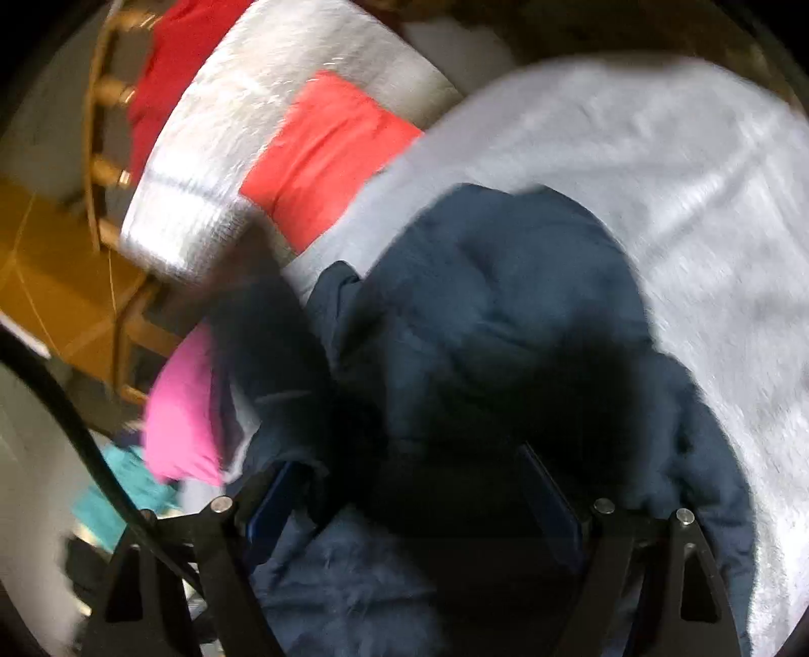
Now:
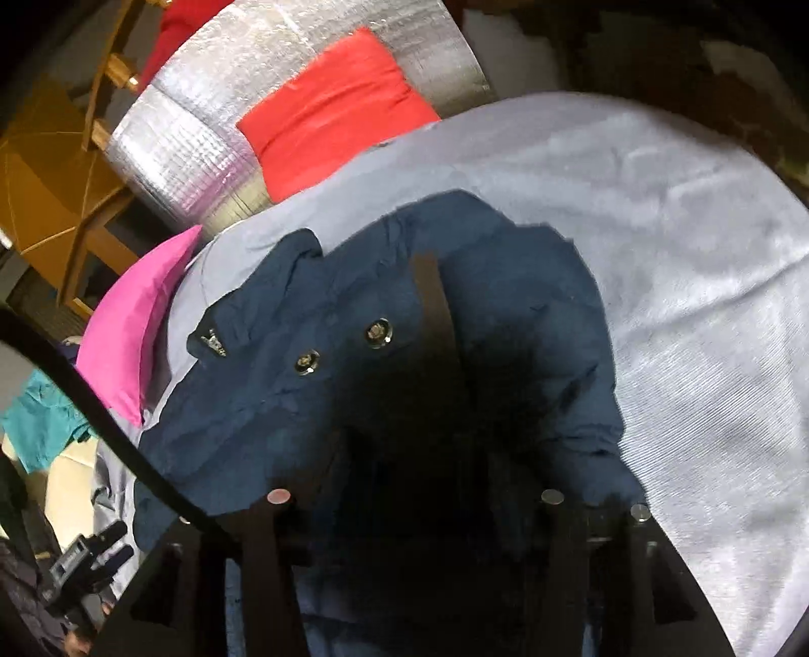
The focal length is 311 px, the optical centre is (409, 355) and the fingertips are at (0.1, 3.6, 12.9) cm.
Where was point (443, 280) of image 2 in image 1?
[475, 261]
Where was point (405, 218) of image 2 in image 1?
[425, 222]
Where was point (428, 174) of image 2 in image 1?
[430, 181]
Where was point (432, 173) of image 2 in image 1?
[433, 179]
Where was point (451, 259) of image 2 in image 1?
[475, 241]
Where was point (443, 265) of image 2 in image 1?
[470, 248]
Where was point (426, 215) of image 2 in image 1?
[442, 213]
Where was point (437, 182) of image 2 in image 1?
[440, 185]
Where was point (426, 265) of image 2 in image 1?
[455, 253]
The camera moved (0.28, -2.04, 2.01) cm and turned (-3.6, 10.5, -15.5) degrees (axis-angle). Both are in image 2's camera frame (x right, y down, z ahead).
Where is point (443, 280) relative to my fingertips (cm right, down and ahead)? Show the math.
Same point in image 1: (475, 261)
Lens distortion: too large to triangulate
Depth ≈ 14.6 cm
Right of the camera = (x - centre x) × depth / focal length = (443 - 409) × 14.6 / 311 = 1.6 cm
Down from the camera = (y - centre y) × depth / focal length = (280 - 355) × 14.6 / 311 = -3.5 cm
Offset = (right, down, depth) - fingertips = (1.6, -3.5, 14.6) - (0.1, 3.6, 12.9) = (1.5, -7.1, 1.7) cm
Between the fingers? no
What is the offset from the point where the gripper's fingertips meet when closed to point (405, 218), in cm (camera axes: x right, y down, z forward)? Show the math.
Same point in image 1: (425, 222)
Lens distortion: small
With the camera's turn undone = (425, 222) rotated by (3.6, -10.5, 15.5) degrees = (407, 201)
Disparity in y = 201 - 218 = -17 px
Pixels from centre = 201 - 355 = -154 px
Depth = (focal length × move down - pixels from centre × move ahead) / disparity = (311 × (-2.04) - (-154) × 2.01) / (-17) = (-634.44 - (-309.54)) / (-17) = -324.9 / (-17) = 19.1 cm
Right of the camera ≈ -0.2 cm
Down from the camera ≈ -9.0 cm
Offset = (right, down, depth) - fingertips = (-0.2, -9.0, 19.1) - (0.1, 3.6, 12.9) = (-0.3, -12.6, 6.2) cm
Between the fingers? no
